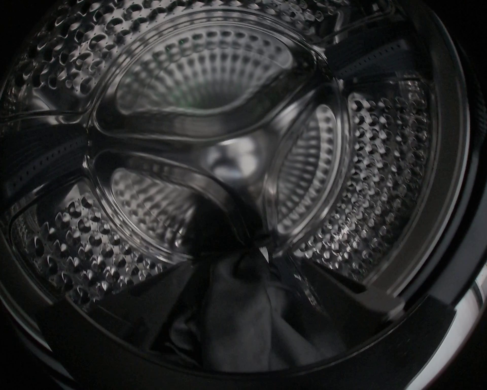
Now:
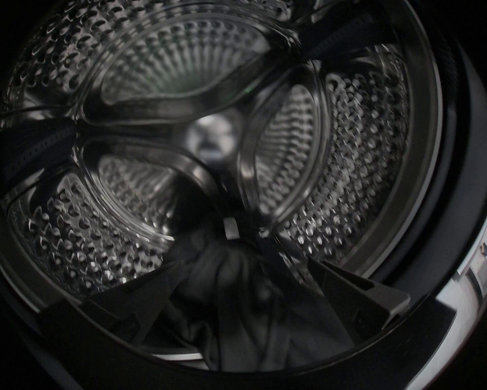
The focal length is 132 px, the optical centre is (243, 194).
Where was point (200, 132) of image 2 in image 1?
[222, 152]
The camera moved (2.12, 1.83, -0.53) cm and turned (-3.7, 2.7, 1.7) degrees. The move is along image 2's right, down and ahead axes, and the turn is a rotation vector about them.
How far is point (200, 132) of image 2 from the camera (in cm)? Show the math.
Match in image 1: (222, 152)
Lens distortion: too large to triangulate
Estimated depth ≈ 17.0 cm
